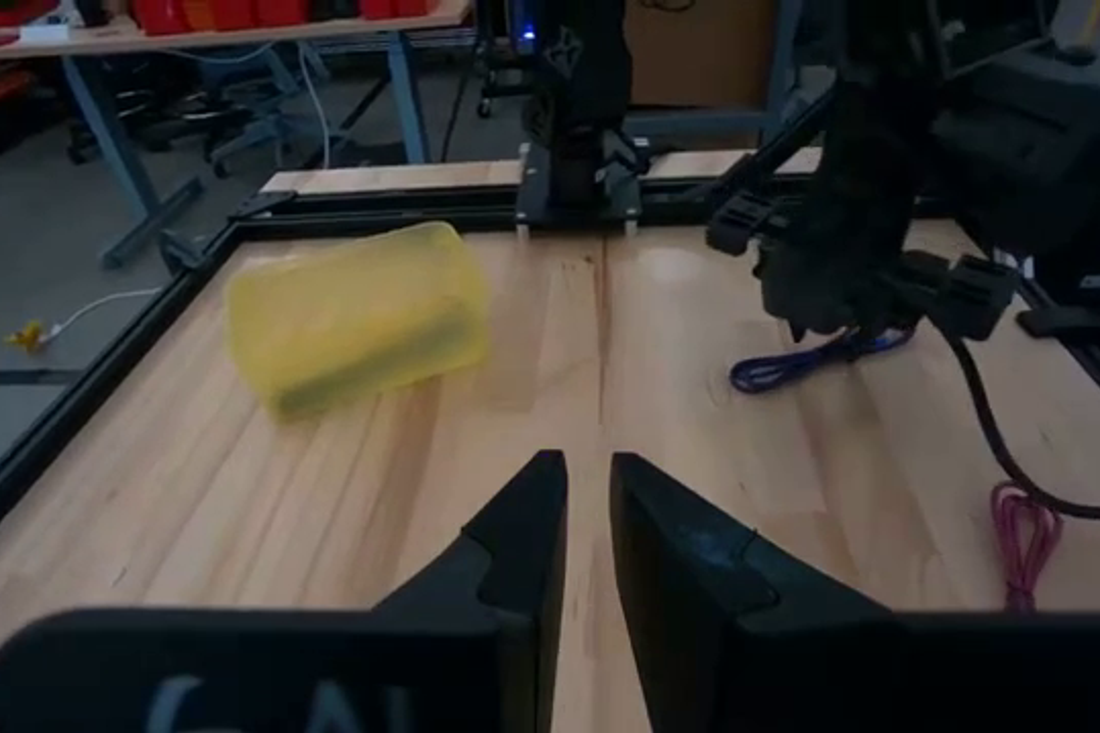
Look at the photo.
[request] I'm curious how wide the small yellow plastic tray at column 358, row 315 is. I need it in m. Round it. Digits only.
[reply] 0.19
